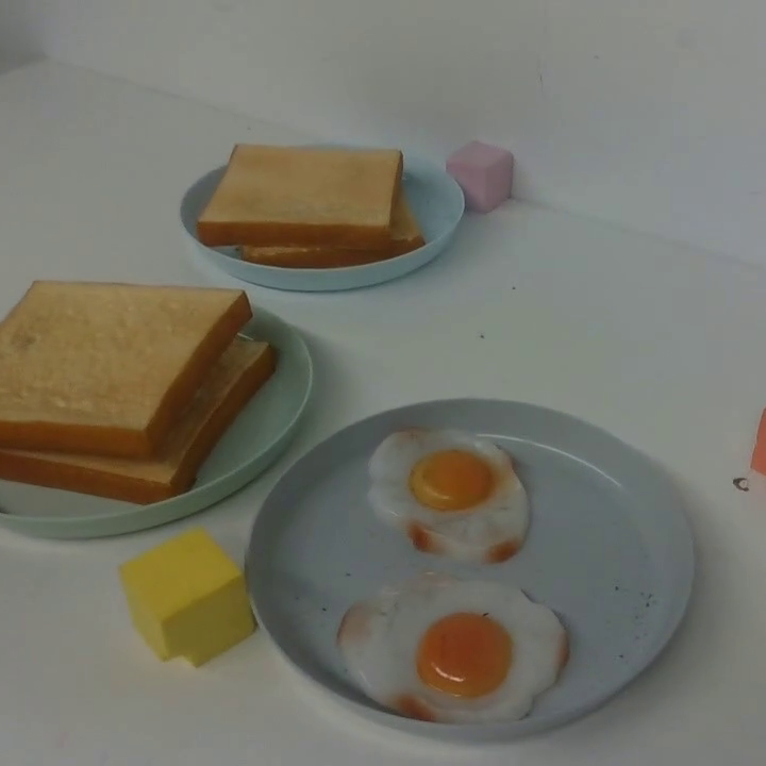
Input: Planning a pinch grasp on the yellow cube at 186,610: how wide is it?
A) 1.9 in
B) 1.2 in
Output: A) 1.9 in
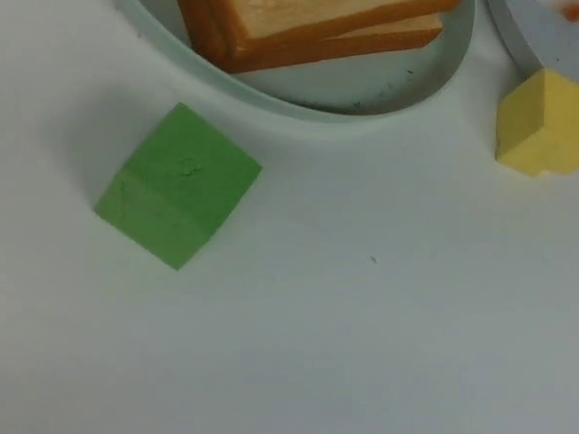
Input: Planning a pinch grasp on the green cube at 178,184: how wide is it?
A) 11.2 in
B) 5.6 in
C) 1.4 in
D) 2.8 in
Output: C) 1.4 in
